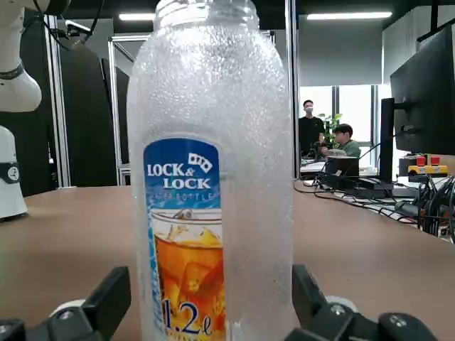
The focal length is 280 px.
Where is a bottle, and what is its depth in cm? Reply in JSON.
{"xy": [209, 117], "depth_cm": 11.6}
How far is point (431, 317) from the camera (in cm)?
26.2
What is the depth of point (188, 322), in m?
0.124
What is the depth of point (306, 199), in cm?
86.2
